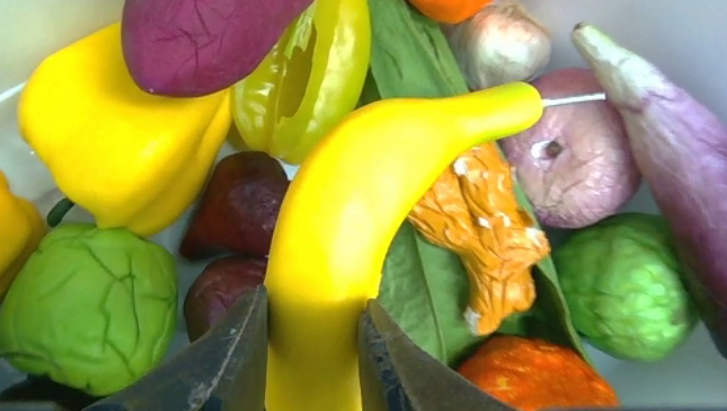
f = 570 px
Can you measure the surface at (471, 125) to the surface at (526, 254)? Roughly is fine.

about 0.09 m

depth check: the surface at (526, 254) beyond the surface at (108, 196)? Return a boolean.

true

What depth does the camera see the surface at (516, 40) at? Roughly is fine.

about 0.28 m

I'd like the distance from the camera to the surface at (219, 265). Roughly is fine.

about 0.23 m

closest to cam between the surface at (471, 125) and the surface at (120, 365)?

the surface at (471, 125)

The surface at (120, 365) is how far from the surface at (219, 265)? Roughly is fine.

about 0.06 m

Say the depth of the surface at (219, 277). Roughly is fine.

about 0.23 m

